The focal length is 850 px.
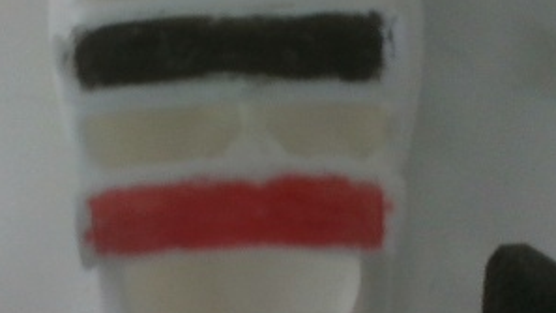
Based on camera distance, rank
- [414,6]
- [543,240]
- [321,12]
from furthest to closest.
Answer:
1. [543,240]
2. [414,6]
3. [321,12]

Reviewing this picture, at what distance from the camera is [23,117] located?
0.480ft

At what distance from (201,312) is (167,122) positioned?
0.90 inches

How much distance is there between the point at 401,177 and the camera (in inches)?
6.06

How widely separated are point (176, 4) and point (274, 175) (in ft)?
0.074

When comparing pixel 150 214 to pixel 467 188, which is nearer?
pixel 150 214

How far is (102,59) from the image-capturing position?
0.319 ft

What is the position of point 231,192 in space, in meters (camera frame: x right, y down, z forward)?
(-0.005, 0.004, 0.096)

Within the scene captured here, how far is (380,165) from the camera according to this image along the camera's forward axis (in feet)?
0.490

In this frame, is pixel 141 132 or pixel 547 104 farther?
pixel 547 104

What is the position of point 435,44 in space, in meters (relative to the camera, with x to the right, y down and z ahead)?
(0.027, -0.019, 0.148)

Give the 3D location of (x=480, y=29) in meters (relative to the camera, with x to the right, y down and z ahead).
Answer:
(0.034, -0.022, 0.147)

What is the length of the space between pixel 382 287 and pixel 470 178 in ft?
0.084

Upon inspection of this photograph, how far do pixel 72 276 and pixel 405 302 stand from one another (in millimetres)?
64

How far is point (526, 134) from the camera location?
6.13 inches

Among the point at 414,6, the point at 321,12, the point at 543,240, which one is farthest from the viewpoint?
the point at 543,240

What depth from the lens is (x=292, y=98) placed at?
0.098 meters

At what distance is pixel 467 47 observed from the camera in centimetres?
14.8

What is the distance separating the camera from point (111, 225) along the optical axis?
3.81 inches

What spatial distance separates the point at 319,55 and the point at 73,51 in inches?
1.13

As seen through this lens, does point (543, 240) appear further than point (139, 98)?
Yes

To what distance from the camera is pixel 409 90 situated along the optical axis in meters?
0.149
